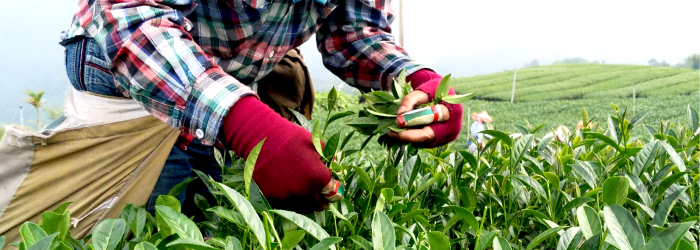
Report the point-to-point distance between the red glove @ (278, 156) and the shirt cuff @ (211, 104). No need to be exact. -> 15 cm
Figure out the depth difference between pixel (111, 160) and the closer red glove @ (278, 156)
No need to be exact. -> 48 cm
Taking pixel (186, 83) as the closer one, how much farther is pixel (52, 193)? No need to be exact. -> 30 cm
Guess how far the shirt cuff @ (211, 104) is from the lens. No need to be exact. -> 106 cm
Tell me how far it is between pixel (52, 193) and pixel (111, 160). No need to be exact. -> 13 cm
